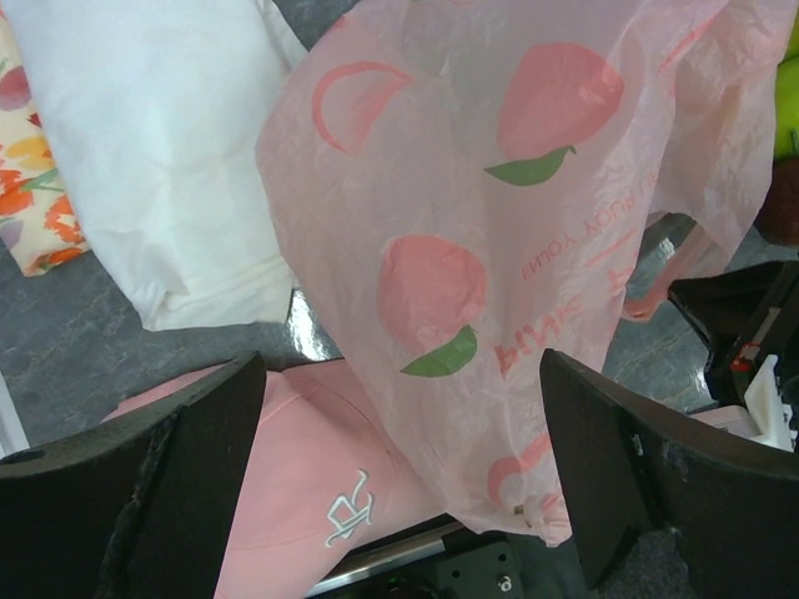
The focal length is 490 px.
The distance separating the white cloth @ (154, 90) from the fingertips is 28.4cm.
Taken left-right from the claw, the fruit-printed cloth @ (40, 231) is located 24.9cm to the left.
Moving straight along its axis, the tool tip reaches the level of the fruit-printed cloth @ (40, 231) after 16.8cm.
